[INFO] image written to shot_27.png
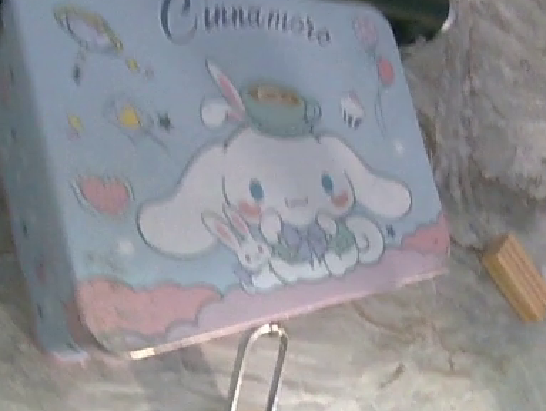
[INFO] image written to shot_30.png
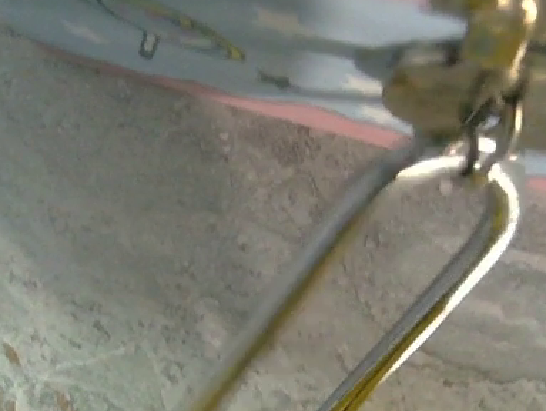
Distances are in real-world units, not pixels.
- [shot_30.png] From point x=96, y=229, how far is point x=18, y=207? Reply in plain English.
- approx 0.017 m
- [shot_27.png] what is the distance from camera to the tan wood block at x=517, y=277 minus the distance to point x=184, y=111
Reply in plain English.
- 0.194 m more distance.
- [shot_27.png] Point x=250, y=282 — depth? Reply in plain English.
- 0.191 m.
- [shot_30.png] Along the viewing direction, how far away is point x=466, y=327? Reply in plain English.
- 0.098 m or so.
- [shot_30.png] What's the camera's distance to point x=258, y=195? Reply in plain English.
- 0.104 m, roughly.
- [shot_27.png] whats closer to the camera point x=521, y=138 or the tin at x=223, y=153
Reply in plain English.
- Closer: the tin at x=223, y=153
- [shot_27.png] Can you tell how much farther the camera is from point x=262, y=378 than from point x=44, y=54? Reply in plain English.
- Point x=262, y=378 is farther by 0.096 m.
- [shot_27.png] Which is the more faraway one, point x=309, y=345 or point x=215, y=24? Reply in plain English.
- That's point x=309, y=345.
